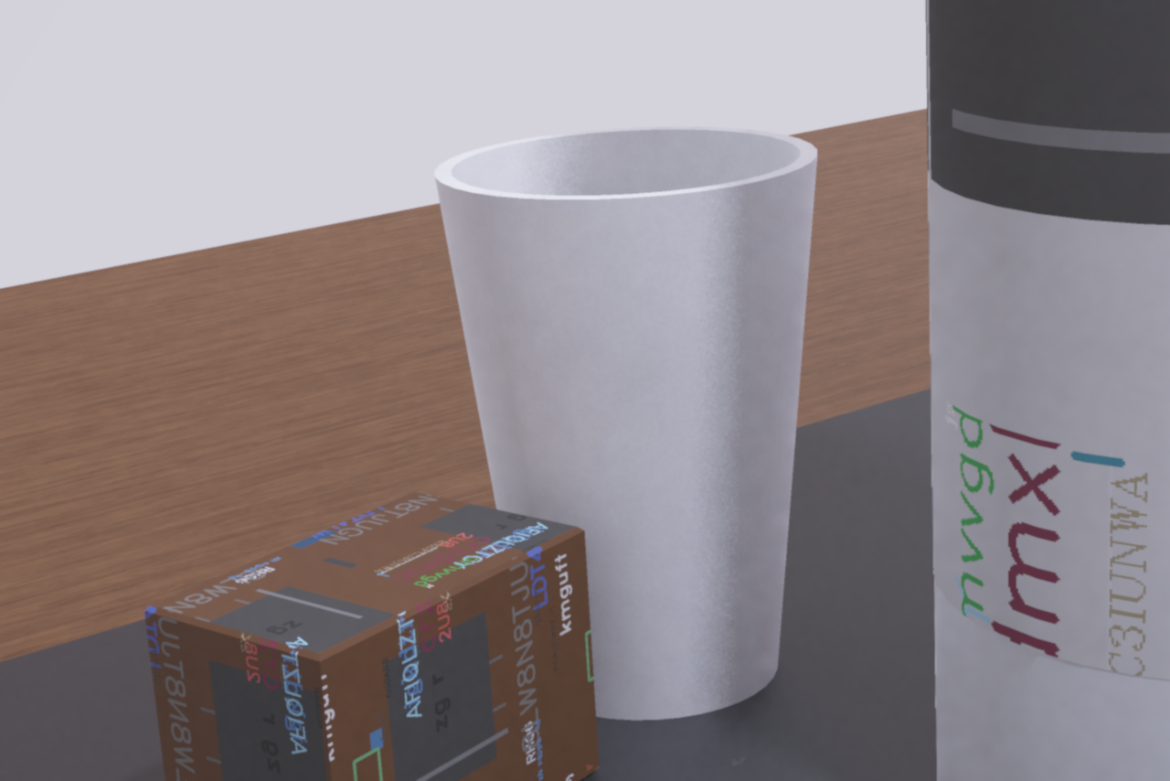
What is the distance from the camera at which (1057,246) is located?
0.970 ft

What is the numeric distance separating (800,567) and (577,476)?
9.9 centimetres

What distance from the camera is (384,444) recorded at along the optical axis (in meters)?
3.478

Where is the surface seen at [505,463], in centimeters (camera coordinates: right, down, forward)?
(-1.4, 1.3, 38.9)

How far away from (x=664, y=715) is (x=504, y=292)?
84 millimetres

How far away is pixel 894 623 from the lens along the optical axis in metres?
0.430

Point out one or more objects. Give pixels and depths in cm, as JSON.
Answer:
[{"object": "box", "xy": [386, 655], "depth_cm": 32.7}]

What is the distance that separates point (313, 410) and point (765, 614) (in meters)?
3.327

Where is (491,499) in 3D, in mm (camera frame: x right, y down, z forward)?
(-137, 160, 3191)

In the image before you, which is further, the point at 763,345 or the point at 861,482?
the point at 861,482

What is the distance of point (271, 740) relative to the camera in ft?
1.076

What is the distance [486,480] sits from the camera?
327.7 centimetres

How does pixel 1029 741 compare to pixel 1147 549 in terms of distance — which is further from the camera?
pixel 1029 741

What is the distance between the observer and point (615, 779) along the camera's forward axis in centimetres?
37.2

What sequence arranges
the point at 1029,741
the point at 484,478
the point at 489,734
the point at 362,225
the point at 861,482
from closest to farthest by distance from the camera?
the point at 1029,741 < the point at 489,734 < the point at 861,482 < the point at 484,478 < the point at 362,225

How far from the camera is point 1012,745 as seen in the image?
324 millimetres

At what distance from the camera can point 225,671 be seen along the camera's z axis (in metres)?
0.330

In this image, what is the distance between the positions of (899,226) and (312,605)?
14.882ft
